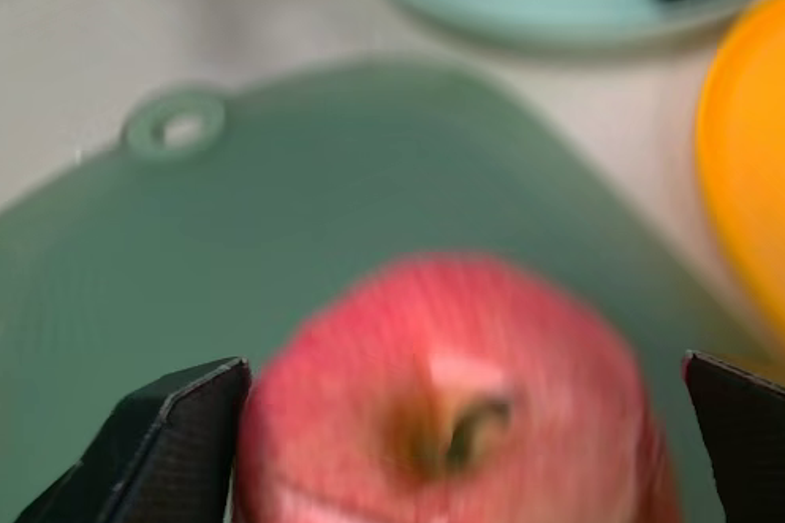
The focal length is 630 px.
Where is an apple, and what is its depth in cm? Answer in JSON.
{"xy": [456, 517], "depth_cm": 7.6}
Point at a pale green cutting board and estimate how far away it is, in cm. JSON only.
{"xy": [27, 371], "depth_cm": 18.2}
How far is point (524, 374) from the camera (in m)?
0.09
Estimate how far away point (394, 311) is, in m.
0.10
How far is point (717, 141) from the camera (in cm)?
19.3
